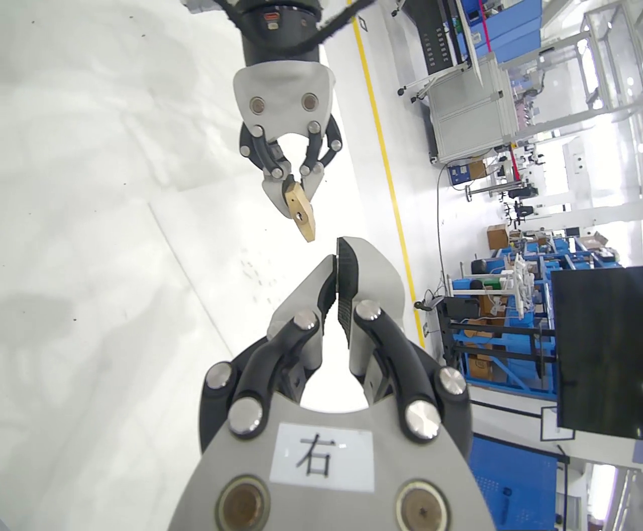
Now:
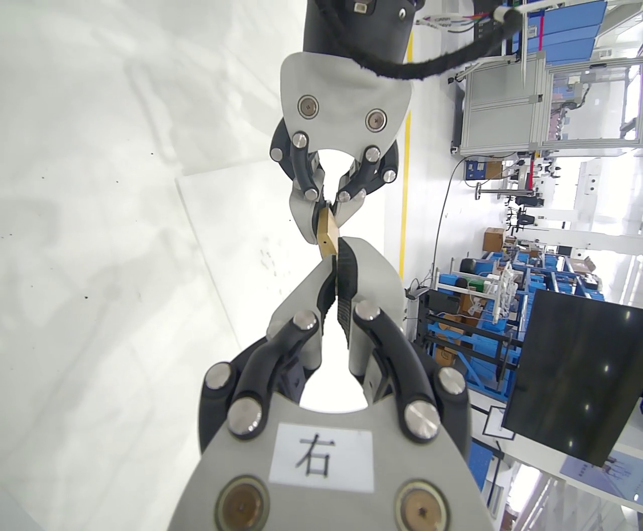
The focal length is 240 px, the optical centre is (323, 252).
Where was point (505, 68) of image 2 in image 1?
[461, 76]
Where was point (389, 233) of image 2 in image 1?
[389, 248]
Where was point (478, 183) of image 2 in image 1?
[466, 185]
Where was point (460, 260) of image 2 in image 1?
[470, 263]
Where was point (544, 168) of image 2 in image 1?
[527, 158]
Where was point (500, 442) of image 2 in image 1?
[561, 446]
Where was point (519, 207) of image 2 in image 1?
[514, 200]
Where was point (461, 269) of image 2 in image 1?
[473, 272]
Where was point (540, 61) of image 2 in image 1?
[491, 62]
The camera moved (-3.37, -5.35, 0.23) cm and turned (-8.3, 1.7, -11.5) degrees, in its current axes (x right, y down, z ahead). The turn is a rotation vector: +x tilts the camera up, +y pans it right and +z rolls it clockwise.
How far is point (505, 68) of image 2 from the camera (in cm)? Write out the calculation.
Same point in image 1: (461, 76)
Lens distortion: too large to triangulate
Depth by eye ≈ 225.7 cm
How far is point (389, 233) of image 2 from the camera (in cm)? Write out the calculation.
Same point in image 1: (389, 248)
Lens distortion: small
Without the rotation = (389, 248) rotated by (8.3, -1.7, 11.5) degrees = (385, 226)
Shift in y = 226 − 233 = -7 px, too small to triangulate
Depth by eye ≈ 202.1 cm
